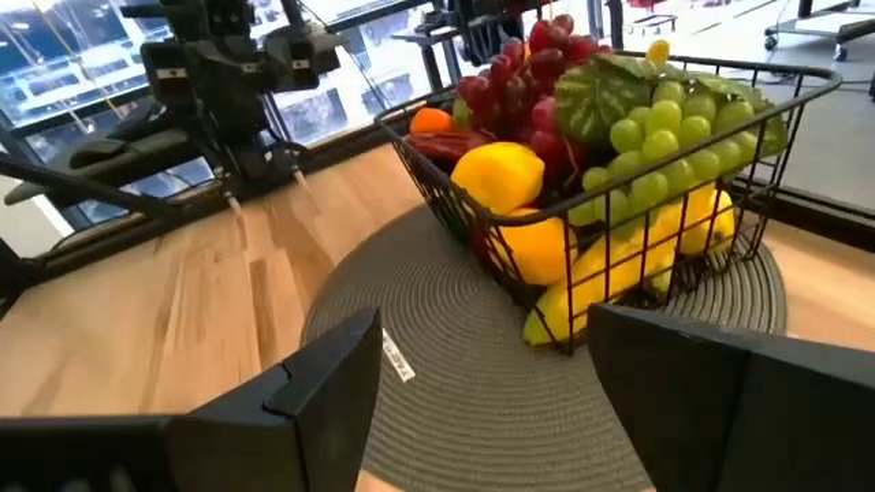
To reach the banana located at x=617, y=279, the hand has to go right.
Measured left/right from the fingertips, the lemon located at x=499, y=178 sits 2.3 centimetres to the right.
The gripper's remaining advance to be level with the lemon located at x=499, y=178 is 18.7 centimetres.
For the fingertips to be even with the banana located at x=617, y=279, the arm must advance 15.7 centimetres.
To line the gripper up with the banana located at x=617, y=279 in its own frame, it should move 9.6 centimetres to the right and 6.1 centimetres down.
